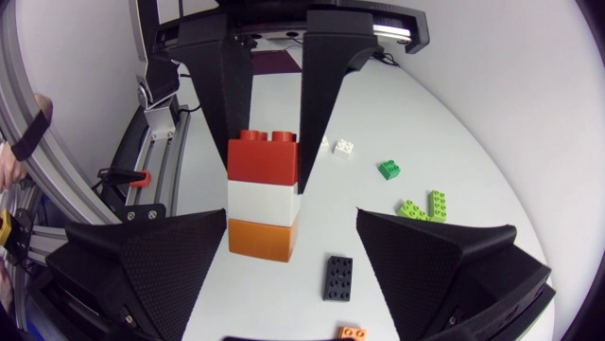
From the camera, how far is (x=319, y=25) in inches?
3.06

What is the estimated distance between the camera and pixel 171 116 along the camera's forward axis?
365 millimetres

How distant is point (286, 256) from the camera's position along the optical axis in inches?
3.77

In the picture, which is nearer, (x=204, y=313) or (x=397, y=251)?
(x=397, y=251)

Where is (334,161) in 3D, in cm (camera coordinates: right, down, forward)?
(7.8, 0.4, 41.6)

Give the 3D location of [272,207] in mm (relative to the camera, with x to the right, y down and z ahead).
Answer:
(-10, 22, 95)

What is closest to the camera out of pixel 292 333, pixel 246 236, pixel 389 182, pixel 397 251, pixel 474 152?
pixel 397 251

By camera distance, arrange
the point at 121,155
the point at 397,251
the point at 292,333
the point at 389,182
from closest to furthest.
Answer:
the point at 397,251
the point at 292,333
the point at 389,182
the point at 121,155

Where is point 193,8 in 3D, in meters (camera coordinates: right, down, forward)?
(-1.216, -1.819, 1.905)

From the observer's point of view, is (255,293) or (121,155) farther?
(121,155)

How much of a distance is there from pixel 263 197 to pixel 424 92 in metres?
0.883

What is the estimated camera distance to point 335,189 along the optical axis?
1.215 ft

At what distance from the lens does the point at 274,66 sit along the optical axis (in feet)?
2.342

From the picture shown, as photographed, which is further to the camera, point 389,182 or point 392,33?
point 389,182

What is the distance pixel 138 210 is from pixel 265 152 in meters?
0.280

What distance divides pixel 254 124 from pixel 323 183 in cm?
21.0

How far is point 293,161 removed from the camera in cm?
9.2

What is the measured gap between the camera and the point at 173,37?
10.2cm

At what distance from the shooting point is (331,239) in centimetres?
30.5

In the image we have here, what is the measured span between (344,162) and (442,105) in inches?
22.99

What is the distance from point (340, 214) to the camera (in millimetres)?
336

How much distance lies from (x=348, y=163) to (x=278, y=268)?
0.242 meters

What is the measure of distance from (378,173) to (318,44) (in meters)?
0.371
